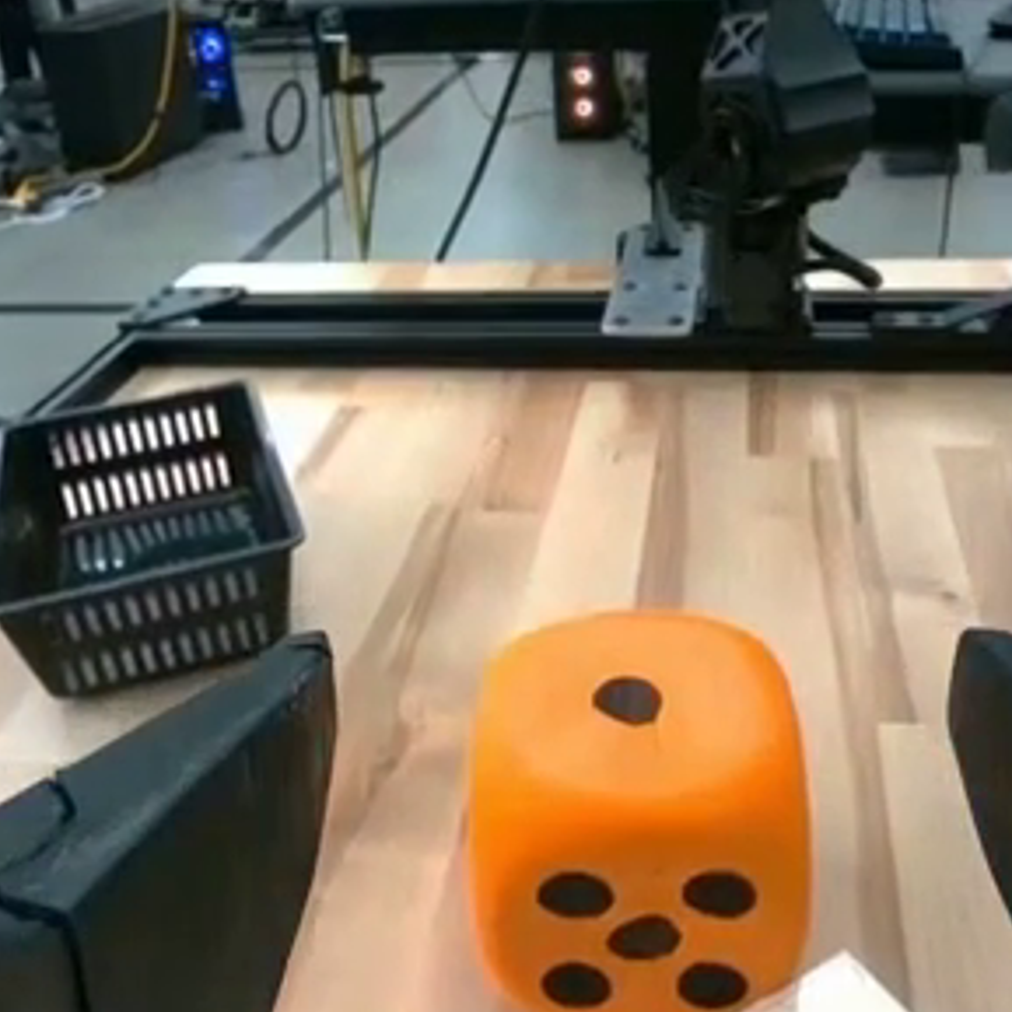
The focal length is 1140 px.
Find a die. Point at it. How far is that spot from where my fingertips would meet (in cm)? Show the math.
Where the fingertips would meet: at (655, 678), depth ~ 11.0 cm
Die: at (635, 747), depth ~ 26.6 cm
Ahead = object depth - fingertip depth = 26.6 - 11.0 = 15.6 cm
Right of the fingertips ~ 1.0 cm
Down from the fingertips ~ 4.4 cm
Distance = sqrt(ahead**2 + right**2 + down**2) = sqrt(15.6**2 + 1.0**2 + 4.4**2) = 16.2 cm
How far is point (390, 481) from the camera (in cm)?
54.4
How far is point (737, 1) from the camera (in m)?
0.55
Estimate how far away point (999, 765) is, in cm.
9.7
